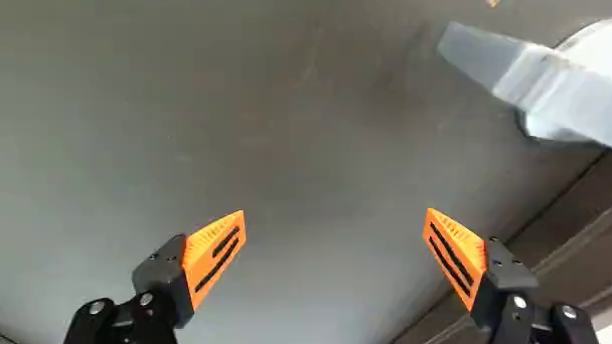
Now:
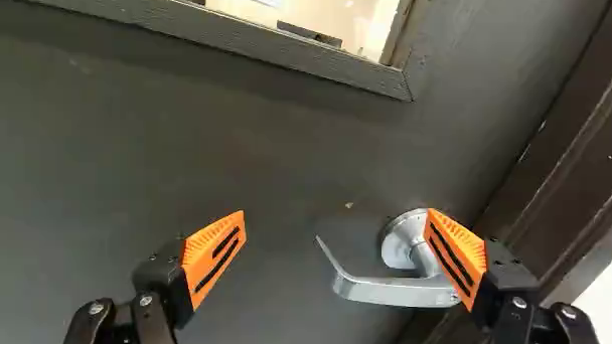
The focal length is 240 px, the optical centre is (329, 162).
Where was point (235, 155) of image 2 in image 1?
out of view
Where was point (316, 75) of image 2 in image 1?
out of view
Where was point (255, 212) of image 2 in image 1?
[327, 6]
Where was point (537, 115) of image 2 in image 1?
out of view
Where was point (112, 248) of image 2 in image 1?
[120, 81]
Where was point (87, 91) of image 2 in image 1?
out of view
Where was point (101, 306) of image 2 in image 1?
on the gripper
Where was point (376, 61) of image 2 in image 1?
out of view
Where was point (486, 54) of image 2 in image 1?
out of view
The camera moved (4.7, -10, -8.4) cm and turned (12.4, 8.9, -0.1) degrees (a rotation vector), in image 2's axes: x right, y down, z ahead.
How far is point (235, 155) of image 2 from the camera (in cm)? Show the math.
In image 1: out of view, so can't triangulate
Estimated depth ≈ 19.6 cm
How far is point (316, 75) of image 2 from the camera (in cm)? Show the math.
In image 1: out of view, so can't triangulate
Estimated depth ≈ 17.9 cm
